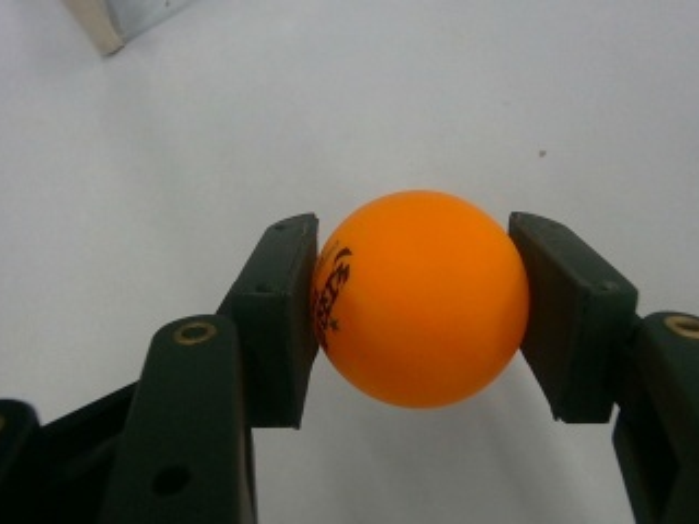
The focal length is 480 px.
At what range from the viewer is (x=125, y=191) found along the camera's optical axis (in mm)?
189

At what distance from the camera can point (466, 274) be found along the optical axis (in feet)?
0.27

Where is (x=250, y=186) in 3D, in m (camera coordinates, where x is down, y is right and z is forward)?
(-0.028, -0.036, 0.177)

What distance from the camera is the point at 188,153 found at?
18.6 cm

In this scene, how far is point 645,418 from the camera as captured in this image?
6.6 cm

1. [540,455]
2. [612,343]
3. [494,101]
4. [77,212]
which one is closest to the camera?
[612,343]

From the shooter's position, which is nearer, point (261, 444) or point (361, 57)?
point (261, 444)

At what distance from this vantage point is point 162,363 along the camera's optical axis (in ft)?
0.22

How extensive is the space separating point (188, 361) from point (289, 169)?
0.385ft

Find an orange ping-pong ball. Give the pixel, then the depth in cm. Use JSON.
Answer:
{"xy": [420, 315], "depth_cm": 8.2}

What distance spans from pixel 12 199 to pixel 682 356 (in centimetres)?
23.3

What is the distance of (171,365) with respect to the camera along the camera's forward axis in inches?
2.65

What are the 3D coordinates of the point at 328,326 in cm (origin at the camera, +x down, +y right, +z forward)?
(1.2, -0.4, 9.0)

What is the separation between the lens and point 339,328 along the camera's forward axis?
88 mm

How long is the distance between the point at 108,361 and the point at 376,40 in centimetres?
15.4

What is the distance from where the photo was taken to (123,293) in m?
0.18

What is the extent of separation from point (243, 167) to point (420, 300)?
118mm
